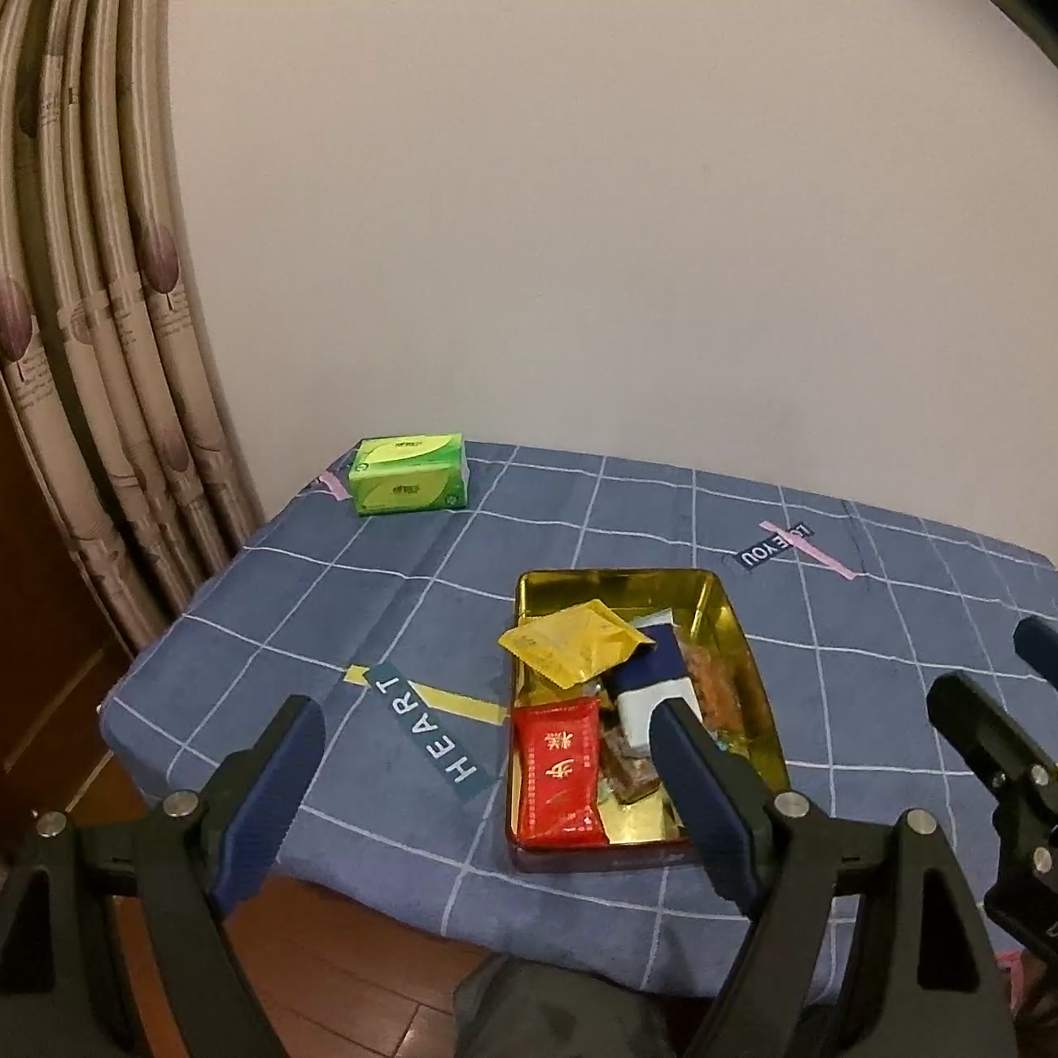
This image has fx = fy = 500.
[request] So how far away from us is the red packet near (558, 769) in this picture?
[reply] Around 0.295 m.
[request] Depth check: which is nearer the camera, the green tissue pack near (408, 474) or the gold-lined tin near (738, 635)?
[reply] It looks like the gold-lined tin is nearer.
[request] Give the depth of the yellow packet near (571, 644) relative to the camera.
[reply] Around 0.335 m.
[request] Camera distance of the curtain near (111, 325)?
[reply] Approximately 0.599 m.
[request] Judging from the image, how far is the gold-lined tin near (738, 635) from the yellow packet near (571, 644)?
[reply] I get 0.136 m.
